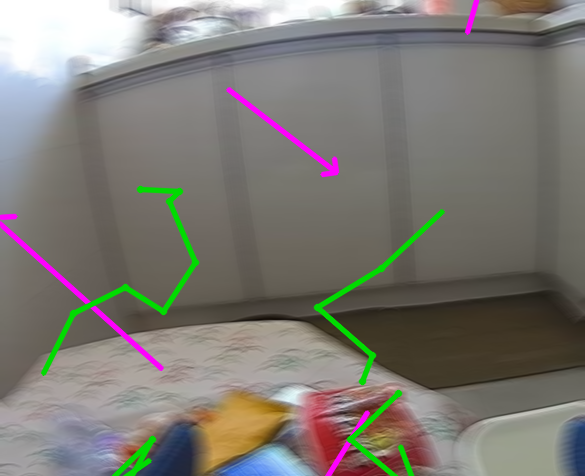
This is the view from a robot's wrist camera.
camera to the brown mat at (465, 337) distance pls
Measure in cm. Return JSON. {"answer_cm": 97.9}
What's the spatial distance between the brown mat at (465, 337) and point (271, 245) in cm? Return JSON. {"answer_cm": 53.5}
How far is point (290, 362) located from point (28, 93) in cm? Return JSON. {"answer_cm": 83.8}
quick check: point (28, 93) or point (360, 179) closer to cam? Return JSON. {"answer": "point (28, 93)"}
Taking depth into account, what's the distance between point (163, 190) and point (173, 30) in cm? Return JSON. {"answer_cm": 65.9}
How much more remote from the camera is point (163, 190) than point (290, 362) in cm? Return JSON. {"answer_cm": 60.4}
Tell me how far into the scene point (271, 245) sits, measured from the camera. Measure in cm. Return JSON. {"answer_cm": 114.4}
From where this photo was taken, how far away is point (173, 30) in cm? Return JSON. {"answer_cm": 140.1}
